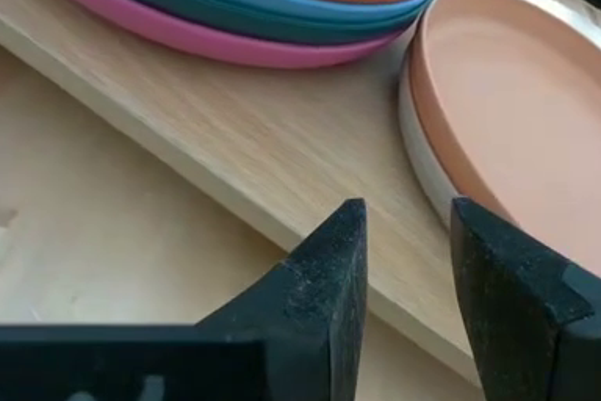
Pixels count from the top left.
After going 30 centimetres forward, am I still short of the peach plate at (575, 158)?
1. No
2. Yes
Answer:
1.
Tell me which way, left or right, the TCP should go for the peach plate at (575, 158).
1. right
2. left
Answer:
1.
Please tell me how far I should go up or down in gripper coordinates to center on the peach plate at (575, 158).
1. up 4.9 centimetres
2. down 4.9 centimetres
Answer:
2.
